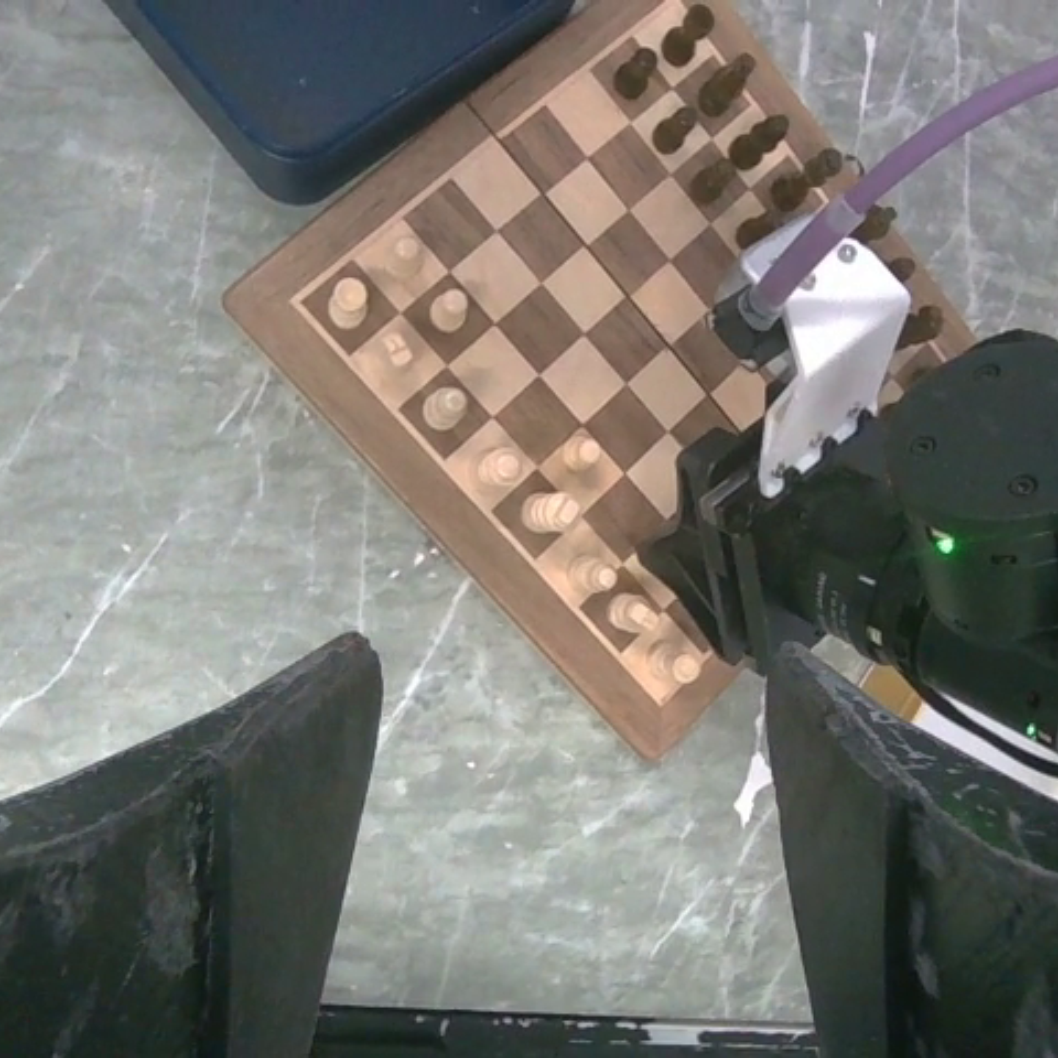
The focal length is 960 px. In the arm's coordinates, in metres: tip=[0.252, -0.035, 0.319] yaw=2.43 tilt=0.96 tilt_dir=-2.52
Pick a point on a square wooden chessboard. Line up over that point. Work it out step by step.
Square wooden chessboard: at (552, 219)
Where the gripper would land: (384, 592)
Error right in the picture ≈ 0.071 m
Error up in the picture ≈ 0.175 m
Picture right, in the arm's axes = (cos(yaw), sin(yaw)) = (cos(2.43), sin(2.43)) = (-0.757, 0.653)
Picture up, in the arm's axes = (-sin(yaw), cos(yaw)) = (-0.653, -0.757)
Move = error right · picture right + error up · picture up = 0.071 · (-0.757, 0.653) + 0.175 · (-0.653, -0.757) = (-0.168, -0.086) m
Goal = tip + move = (0.252, -0.035) + (-0.168, -0.086) = (0.084, -0.121) m
Length of the move = √((-0.168)² + (-0.086)²) = 0.189 m
Already lined up (within 0.02 m)? 0.189 ≥ 0.02, so no
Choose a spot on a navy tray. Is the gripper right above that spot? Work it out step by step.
Navy tray: at (311, 78)
Where the gripper would land: (384, 592)
Error right in the picture ≈ -0.038 m
Error up in the picture ≈ 0.213 m
Picture right, in the arm's axes = (cos(yaw), sin(yaw)) = (cos(2.43), sin(2.43)) = (-0.757, 0.653)
Picture up, in the arm's axes = (-sin(yaw), cos(yaw)) = (-0.653, -0.757)
Move = error right · picture right + error up · picture up = -0.038 · (-0.757, 0.653) + 0.213 · (-0.653, -0.757) = (-0.110, -0.186) m
Goal = tip + move = (0.252, -0.035) + (-0.110, -0.186) = (0.142, -0.221) m
Length of the move = √((-0.110)² + (-0.186)²) = 0.216 m
Lined up (within 0.02 m)? 0.216 ≥ 0.02, so no
